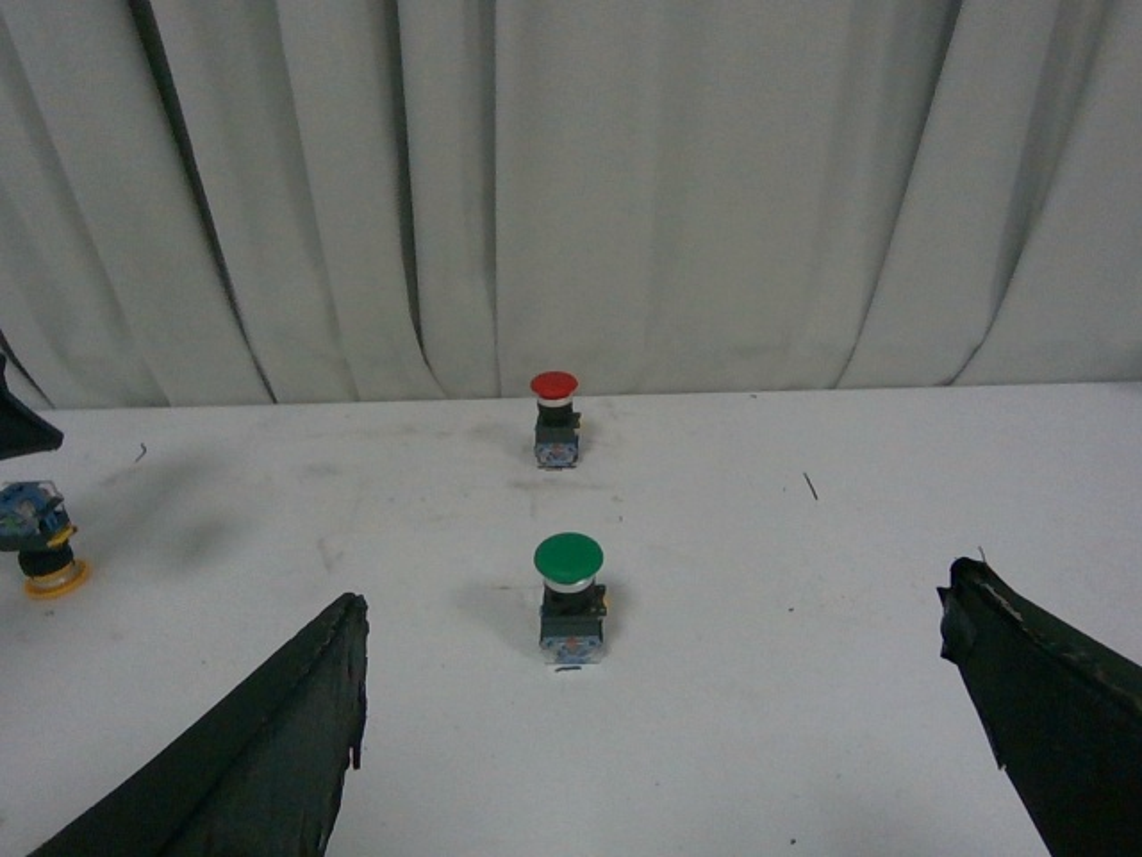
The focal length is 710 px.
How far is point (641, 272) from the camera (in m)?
0.62
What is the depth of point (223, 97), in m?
0.54
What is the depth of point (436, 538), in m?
0.53
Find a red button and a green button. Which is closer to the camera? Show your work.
Red button: pixel (554, 384), depth ~ 57.2 cm
Green button: pixel (568, 557), depth ~ 38.3 cm
Comparison: 38.3 < 57.2
Closer: green button
